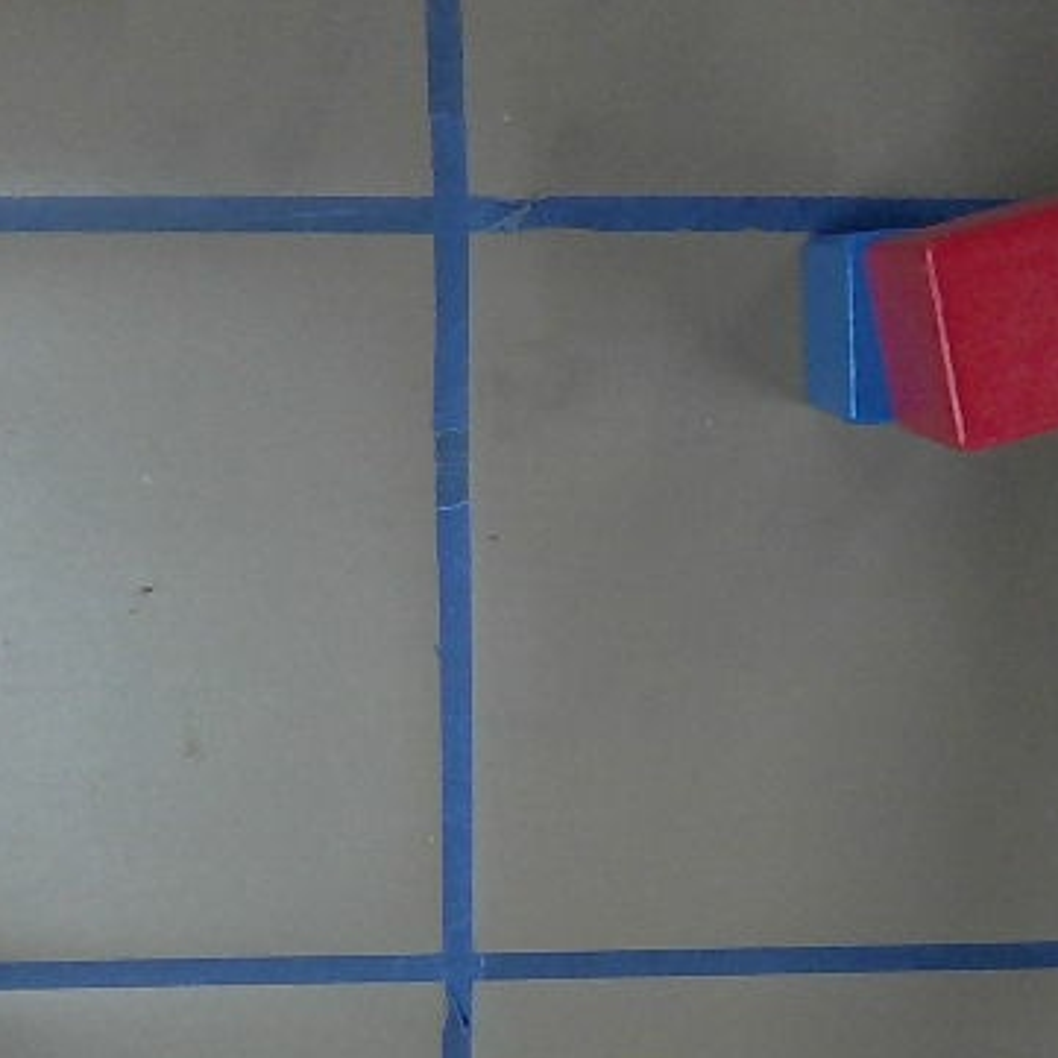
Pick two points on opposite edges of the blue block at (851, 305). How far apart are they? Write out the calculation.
Actual span ≈ 4.7 cm
Opposite edges: (851, 235), (851, 420)
Span in the image = 420 − 235 = 185 px
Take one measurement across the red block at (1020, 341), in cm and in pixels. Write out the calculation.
Actual span ≈ 5.0 cm
Opposite edges: (994, 212), (1038, 431)
Span in the image = √((1038 − 994)² + (431 − 212)²) = 223 px
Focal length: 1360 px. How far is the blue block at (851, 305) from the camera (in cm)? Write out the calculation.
Distance from the camera = focal length × actual span ÷ span in the image = 1360 × 4.7 ÷ 185 = 34.6 cm
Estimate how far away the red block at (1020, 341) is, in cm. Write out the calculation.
Distance from the camera = focal length × actual span ÷ span in the image = 1360 × 5.0 ÷ 223 = 30.5 cm
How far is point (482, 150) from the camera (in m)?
0.384
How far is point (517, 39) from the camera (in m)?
0.376
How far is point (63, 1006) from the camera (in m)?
0.453
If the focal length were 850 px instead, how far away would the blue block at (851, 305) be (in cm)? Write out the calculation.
Distance from the camera = focal length × actual span ÷ span in the image = 850 × 4.7 ÷ 185 = 21.6 cm
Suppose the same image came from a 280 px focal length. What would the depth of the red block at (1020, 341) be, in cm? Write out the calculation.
Distance from the camera = focal length × actual span ÷ span in the image = 280 × 5.0 ÷ 223 = 6.3 cm
